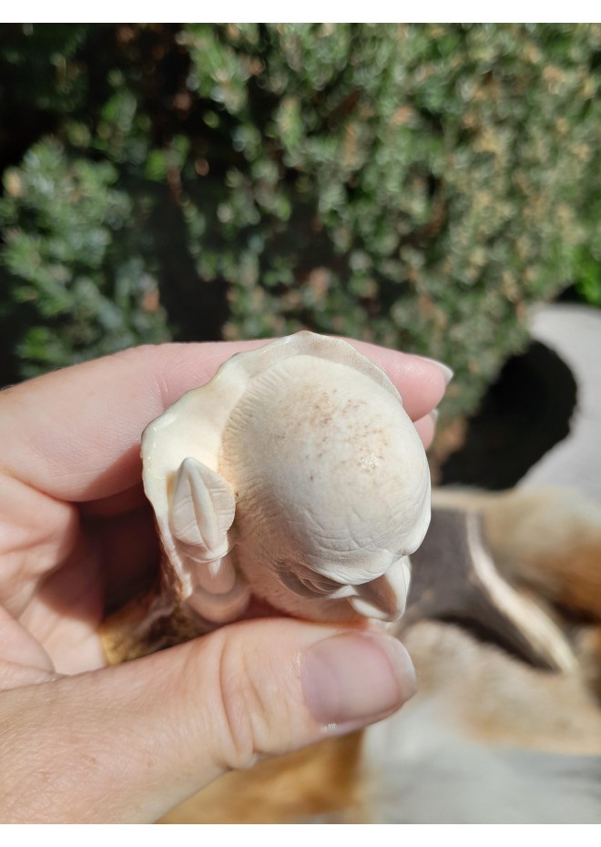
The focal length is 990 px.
### What's the minimum gripper opening that fits around the carved bone figure located at (x=290, y=485)? [cm]
4.1 centimeters

